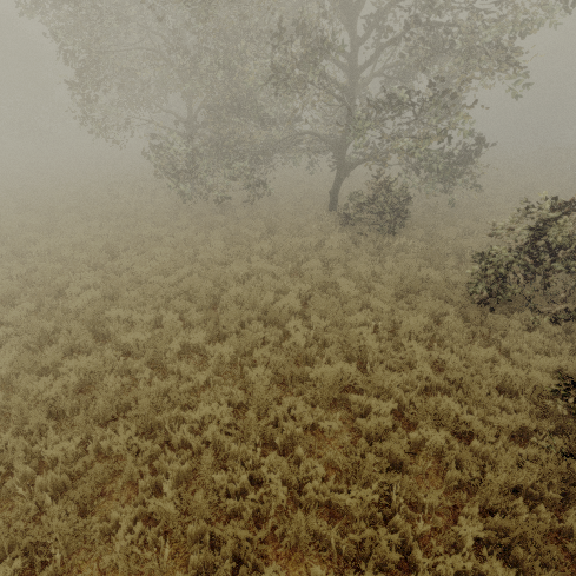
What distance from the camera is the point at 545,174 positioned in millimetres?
29549

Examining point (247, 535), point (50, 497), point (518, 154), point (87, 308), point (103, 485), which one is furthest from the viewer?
point (518, 154)

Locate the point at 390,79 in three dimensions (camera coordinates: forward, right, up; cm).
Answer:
(1775, 449, 931)

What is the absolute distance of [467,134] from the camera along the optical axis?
1191 centimetres

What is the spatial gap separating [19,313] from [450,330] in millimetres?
10290

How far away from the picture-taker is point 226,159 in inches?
682

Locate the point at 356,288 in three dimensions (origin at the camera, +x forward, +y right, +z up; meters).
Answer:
(10.90, 1.88, -0.03)

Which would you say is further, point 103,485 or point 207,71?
point 207,71

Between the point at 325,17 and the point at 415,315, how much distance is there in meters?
9.64

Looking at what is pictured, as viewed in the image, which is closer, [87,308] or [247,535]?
[247,535]

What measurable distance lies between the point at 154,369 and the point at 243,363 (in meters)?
1.87

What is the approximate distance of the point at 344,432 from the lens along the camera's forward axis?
6160 mm

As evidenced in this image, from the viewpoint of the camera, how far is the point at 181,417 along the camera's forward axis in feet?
20.3

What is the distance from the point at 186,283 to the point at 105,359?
355 cm

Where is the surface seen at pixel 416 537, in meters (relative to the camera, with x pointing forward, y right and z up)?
(4.85, 1.61, -3.18)

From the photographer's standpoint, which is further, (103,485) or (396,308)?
(396,308)

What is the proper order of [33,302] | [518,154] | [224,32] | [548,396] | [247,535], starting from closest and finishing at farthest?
[247,535], [548,396], [33,302], [224,32], [518,154]

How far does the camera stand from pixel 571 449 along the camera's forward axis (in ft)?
20.5

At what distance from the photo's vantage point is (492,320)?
376 inches

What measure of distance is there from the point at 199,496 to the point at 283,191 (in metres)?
20.2

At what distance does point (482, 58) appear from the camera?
11.9m

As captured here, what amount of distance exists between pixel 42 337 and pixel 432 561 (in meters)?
8.44

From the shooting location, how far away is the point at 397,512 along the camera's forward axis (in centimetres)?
477
